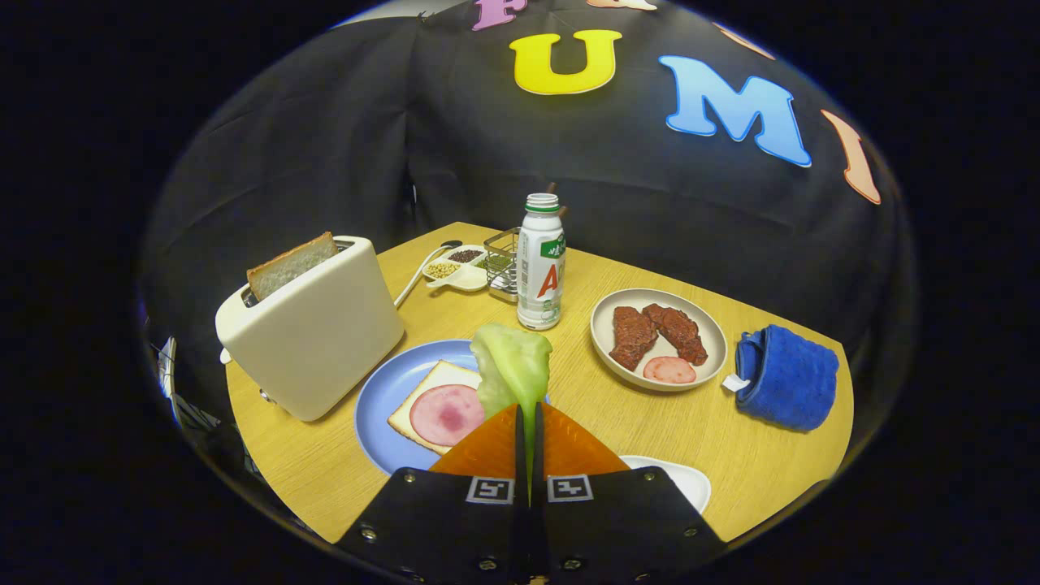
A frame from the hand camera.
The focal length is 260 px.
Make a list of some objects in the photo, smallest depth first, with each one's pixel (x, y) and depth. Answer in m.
ham slice: [444, 415], 0.220 m
blue plate: [385, 390], 0.255 m
white bread slice: [444, 372], 0.271 m
ham slice: [668, 370], 0.282 m
white plate: [714, 342], 0.304 m
white bottle: [540, 250], 0.309 m
brown fried chicken piece: [635, 334], 0.331 m
brown fried chicken piece: [674, 325], 0.343 m
metal wire basket: [500, 265], 0.450 m
white divided dish: [469, 277], 0.497 m

